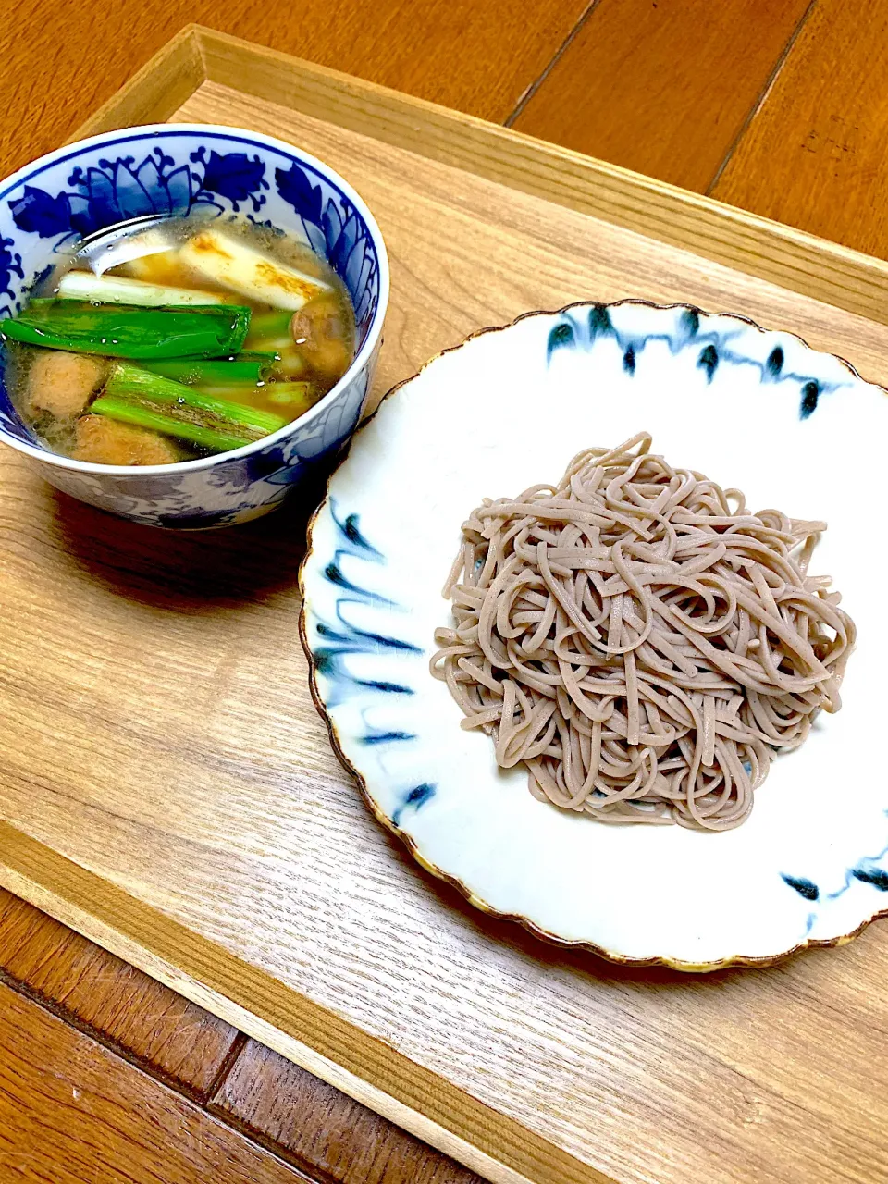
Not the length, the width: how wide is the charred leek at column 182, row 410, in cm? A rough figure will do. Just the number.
2
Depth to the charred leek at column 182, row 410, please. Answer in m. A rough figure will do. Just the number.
0.46
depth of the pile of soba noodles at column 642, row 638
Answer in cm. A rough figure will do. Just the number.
45
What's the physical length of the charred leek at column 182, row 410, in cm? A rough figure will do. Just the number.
6
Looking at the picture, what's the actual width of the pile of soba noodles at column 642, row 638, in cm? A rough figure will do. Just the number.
14
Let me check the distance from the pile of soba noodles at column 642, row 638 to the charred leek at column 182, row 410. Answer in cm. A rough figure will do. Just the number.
18
